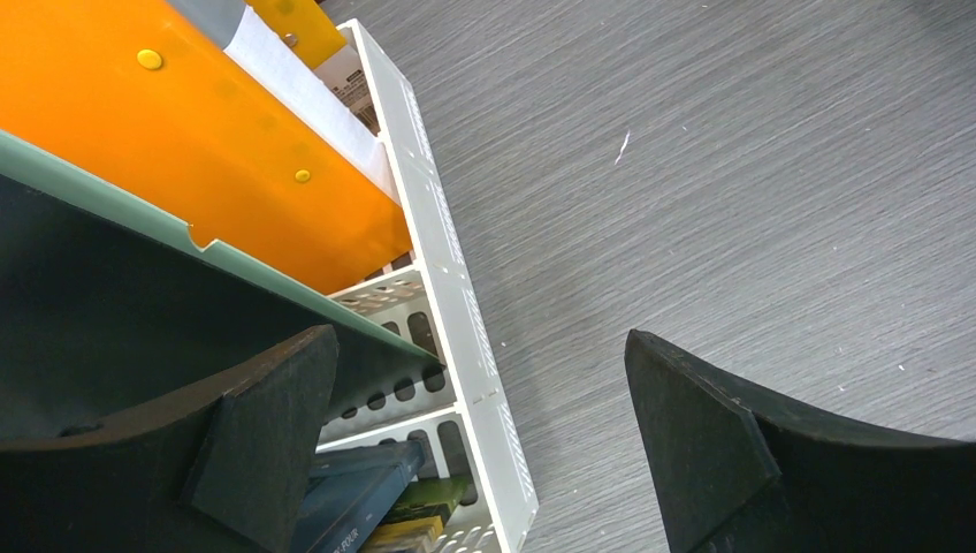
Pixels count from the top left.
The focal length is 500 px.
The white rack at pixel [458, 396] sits 26.3 cm from the camera.
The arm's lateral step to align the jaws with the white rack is 1.2 cm to the left.
